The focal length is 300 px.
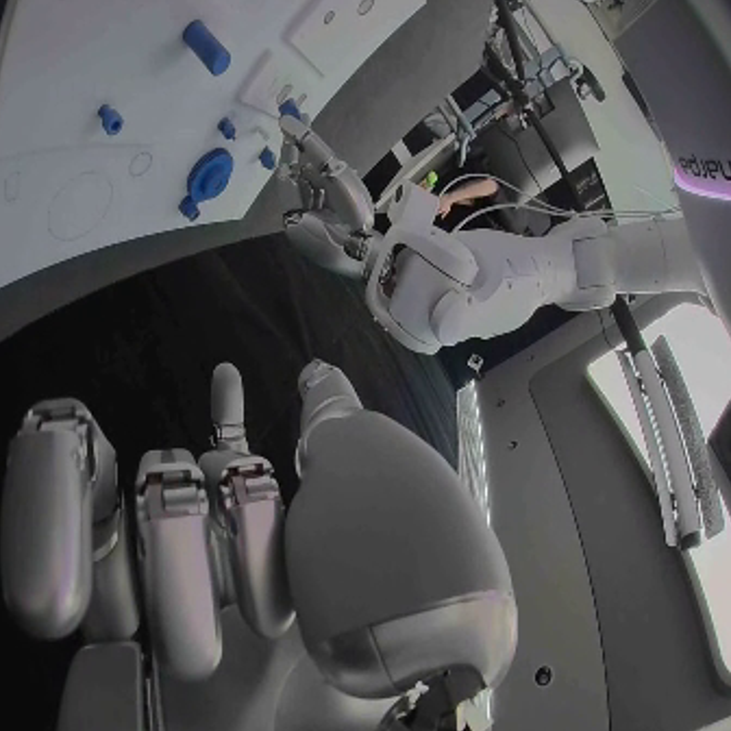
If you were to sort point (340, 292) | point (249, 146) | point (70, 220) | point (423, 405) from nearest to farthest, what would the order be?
point (70, 220) < point (249, 146) < point (340, 292) < point (423, 405)

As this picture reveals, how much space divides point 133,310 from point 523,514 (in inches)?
78.87

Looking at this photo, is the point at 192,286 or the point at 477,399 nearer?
the point at 192,286

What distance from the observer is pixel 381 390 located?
5.005 ft

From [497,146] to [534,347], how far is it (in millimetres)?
1956

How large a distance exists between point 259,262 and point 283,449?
23.36 inches

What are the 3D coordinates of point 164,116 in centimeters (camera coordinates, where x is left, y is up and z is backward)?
(14.7, 17.0, -17.0)

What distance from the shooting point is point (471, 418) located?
273.8 centimetres

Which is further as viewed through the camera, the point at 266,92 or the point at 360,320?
the point at 360,320

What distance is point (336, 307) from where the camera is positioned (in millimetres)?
1451

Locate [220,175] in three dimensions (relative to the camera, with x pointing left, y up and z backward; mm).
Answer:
(154, 181, -285)

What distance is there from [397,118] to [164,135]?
1.813 ft

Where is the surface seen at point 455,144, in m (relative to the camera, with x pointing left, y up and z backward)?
(-0.600, 1.105, -1.672)

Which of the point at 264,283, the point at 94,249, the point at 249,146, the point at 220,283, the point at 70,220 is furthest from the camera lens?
the point at 264,283

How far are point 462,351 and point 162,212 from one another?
3.17 m

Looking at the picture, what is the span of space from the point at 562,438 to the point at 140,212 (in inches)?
90.51

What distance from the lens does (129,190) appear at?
0.654 ft

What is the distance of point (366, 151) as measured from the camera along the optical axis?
0.65 meters

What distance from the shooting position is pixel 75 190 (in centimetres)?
14.2

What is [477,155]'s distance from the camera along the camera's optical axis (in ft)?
5.50

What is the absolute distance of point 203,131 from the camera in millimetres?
230

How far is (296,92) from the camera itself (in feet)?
0.94

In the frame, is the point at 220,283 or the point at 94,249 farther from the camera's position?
the point at 220,283
